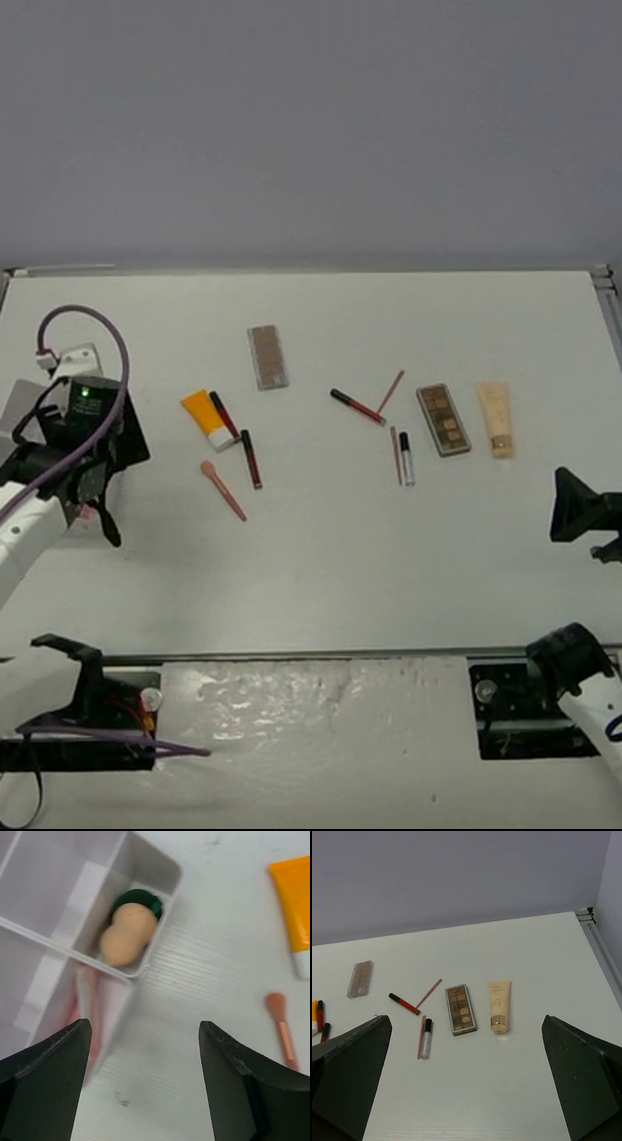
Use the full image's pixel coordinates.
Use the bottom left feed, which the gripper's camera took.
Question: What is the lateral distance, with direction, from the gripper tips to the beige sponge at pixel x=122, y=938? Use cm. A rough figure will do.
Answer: For the beige sponge at pixel x=122, y=938: 2 centimetres left.

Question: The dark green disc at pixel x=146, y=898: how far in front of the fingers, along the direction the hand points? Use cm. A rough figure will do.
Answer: I'd say 14 centimetres.

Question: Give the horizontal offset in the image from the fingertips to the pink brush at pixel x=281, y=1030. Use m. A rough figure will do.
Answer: It's 0.13 metres right.

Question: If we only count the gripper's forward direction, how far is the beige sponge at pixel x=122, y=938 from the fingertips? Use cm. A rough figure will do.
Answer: Looks like 9 centimetres.

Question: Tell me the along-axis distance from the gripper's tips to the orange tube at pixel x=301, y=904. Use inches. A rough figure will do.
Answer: 6 inches ahead.

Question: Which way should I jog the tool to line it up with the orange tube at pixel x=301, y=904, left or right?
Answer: I'd say right.

